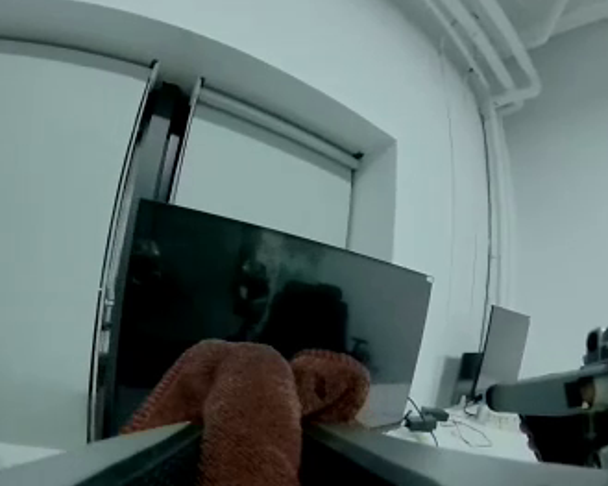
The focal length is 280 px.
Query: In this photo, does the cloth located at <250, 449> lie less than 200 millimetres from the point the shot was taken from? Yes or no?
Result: yes
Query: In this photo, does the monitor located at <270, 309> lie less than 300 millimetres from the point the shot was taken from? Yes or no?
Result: no
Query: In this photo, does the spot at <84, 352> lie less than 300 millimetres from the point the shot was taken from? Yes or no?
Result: no
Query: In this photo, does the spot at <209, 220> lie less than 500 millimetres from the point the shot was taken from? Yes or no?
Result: yes
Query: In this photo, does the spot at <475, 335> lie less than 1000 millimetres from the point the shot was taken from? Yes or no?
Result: no
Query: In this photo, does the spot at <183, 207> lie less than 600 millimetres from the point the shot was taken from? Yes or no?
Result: yes
